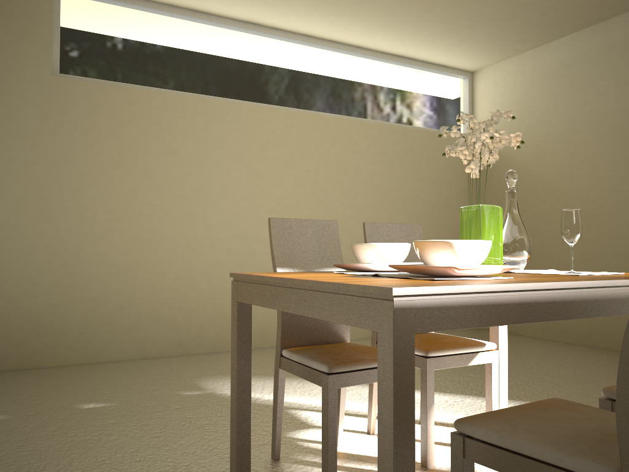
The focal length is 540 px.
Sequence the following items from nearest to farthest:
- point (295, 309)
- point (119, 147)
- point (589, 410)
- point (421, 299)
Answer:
1. point (421, 299)
2. point (589, 410)
3. point (295, 309)
4. point (119, 147)

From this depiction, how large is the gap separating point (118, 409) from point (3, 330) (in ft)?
5.00

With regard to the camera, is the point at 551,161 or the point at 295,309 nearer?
the point at 295,309

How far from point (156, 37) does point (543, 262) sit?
167 inches

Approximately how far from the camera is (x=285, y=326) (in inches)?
88.5

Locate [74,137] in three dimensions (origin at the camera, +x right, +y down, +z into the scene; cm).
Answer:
(-186, -76, 421)

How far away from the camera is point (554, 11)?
4790 millimetres

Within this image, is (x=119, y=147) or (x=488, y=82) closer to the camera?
(x=119, y=147)

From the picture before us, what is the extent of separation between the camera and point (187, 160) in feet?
15.2

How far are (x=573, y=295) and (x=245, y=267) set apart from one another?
3644 millimetres

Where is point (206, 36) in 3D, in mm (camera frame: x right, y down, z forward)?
(-968, -1780, 4865)

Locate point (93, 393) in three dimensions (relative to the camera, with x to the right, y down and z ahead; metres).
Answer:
(-1.35, 0.97, 3.34)

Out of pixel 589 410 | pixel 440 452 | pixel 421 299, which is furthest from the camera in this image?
pixel 440 452

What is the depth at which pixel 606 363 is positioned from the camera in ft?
14.1

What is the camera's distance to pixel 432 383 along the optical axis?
2.21 m

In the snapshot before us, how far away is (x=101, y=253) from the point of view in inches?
169

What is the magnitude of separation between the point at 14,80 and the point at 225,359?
2650 mm

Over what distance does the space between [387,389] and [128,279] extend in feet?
11.8

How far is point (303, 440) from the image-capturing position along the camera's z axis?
2517mm

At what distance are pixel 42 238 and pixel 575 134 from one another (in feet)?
15.7

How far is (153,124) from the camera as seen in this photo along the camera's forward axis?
14.8ft

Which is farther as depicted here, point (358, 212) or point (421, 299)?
point (358, 212)

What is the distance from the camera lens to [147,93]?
4.49 m
